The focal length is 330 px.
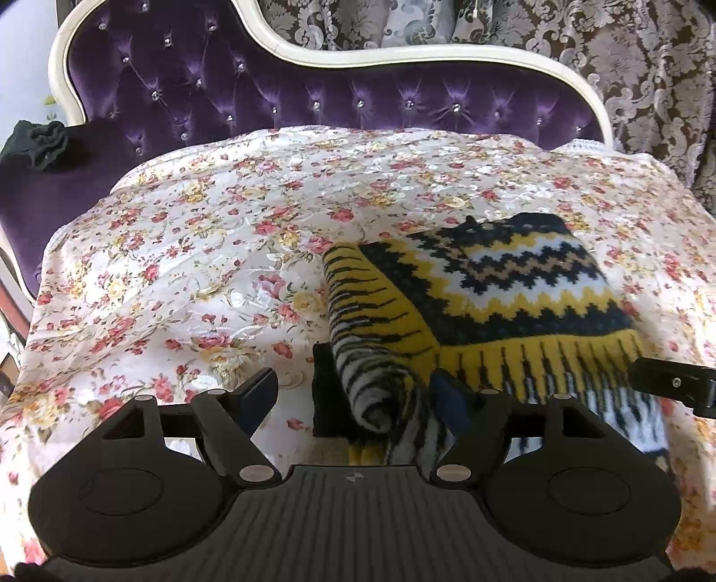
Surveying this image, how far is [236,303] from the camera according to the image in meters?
0.249

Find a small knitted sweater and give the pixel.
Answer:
(483,286)

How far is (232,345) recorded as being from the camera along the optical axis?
21.8 centimetres

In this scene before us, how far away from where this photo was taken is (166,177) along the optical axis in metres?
0.445

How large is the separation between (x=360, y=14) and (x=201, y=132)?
413 mm

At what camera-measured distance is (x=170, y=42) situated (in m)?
0.445

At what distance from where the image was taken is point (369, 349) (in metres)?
0.163

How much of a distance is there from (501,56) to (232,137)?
579mm

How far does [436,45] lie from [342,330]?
64.3cm

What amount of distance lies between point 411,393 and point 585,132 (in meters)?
0.734

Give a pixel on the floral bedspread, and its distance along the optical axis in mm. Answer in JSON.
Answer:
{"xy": [201, 250], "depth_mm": 315}

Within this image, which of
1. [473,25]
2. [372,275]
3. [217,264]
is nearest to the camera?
[372,275]

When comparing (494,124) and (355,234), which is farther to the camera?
(494,124)

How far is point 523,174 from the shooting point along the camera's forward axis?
1.383 feet

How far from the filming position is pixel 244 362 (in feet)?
0.664

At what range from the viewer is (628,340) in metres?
0.152

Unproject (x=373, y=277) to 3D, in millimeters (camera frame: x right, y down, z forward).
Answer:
(12, -14, 209)

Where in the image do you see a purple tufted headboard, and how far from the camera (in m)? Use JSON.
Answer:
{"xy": [268, 98], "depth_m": 0.570}

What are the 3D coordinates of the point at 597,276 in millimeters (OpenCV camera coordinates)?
(167, -16, 185)

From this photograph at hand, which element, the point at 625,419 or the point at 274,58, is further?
the point at 274,58
